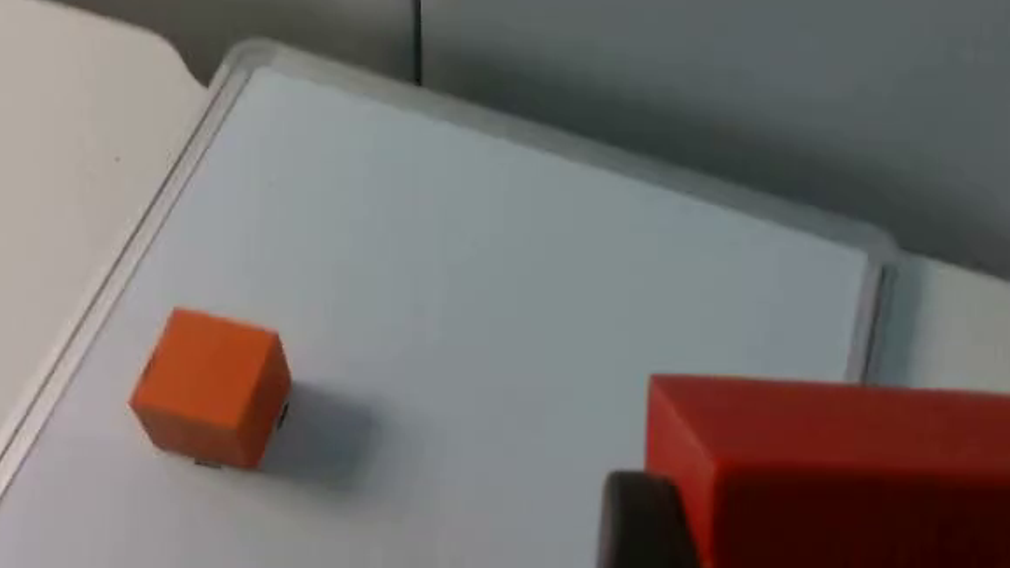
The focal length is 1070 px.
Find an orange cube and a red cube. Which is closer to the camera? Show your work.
Orange cube: at (209, 386), depth ≈ 47.2 cm
Red cube: at (860, 507), depth ≈ 9.6 cm
Depths: 9.6 < 47.2
Answer: red cube
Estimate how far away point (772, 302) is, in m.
0.571
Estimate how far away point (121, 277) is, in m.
0.559
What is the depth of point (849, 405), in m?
0.125
